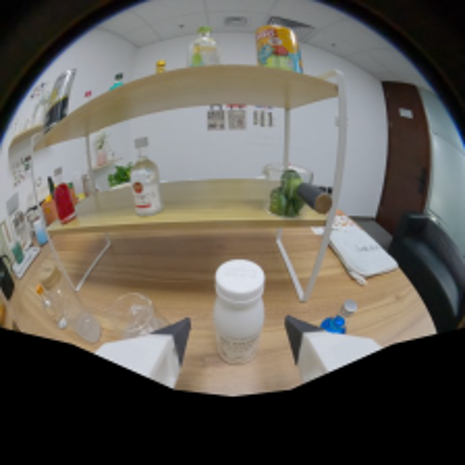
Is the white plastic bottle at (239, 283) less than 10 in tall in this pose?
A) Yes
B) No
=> A)
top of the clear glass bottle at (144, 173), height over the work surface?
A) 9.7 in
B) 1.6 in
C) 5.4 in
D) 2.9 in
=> A)
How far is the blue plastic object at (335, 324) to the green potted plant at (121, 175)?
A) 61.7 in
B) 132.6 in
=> A)
